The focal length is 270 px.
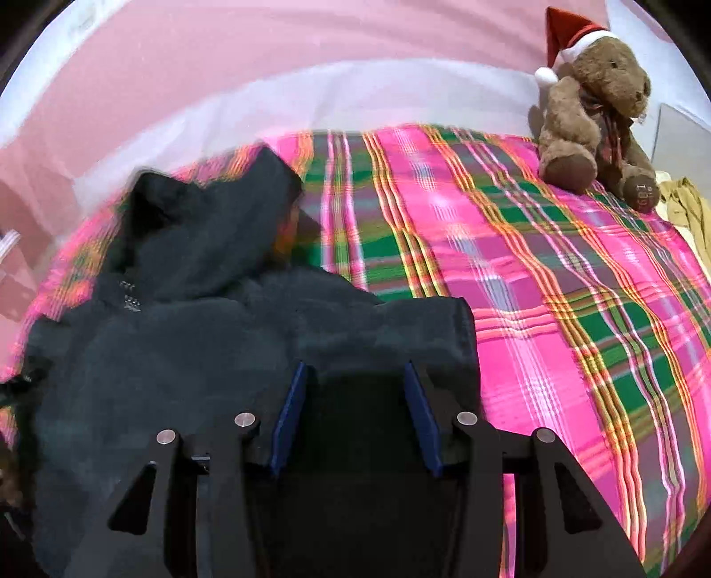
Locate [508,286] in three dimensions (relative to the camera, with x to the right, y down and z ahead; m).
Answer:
(0.140, -0.010, 0.220)

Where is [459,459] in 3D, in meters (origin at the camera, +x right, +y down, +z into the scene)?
(0.029, 0.043, 0.061)

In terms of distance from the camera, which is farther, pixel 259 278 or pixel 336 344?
pixel 259 278

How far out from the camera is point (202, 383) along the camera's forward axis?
0.138m

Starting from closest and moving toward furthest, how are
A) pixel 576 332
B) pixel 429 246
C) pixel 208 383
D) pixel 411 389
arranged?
1. pixel 411 389
2. pixel 208 383
3. pixel 576 332
4. pixel 429 246

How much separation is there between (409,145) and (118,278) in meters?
0.503

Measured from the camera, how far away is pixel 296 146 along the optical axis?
0.490m

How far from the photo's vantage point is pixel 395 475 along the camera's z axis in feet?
0.297

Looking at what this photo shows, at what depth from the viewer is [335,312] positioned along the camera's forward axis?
16.3cm

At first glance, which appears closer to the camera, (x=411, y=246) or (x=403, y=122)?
(x=411, y=246)

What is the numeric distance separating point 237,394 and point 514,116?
0.746 metres

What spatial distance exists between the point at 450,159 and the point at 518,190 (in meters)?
0.131

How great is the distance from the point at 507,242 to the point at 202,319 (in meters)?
0.298

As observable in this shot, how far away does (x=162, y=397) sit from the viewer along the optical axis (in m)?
0.135

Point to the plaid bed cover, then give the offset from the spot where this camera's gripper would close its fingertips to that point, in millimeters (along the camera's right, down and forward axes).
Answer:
(555,311), offset (178, -25, 66)

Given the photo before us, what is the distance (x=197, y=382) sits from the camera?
13.9 centimetres

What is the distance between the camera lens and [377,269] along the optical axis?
0.250 metres

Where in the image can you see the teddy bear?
(591, 116)

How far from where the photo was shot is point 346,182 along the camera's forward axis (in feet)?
1.241
